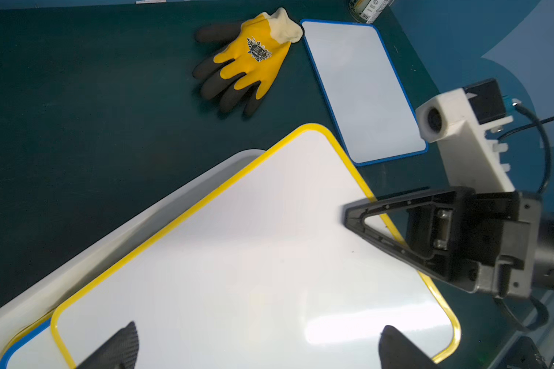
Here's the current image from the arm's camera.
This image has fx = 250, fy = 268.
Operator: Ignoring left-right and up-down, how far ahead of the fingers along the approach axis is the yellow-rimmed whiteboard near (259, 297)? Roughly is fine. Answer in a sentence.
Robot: Projected onto the approach axis, the distance from the fingertips to the yellow-rimmed whiteboard near (259, 297) comes to 9 centimetres.
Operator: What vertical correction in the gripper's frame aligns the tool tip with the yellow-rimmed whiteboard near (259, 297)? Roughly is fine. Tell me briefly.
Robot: Move 10 centimetres down.
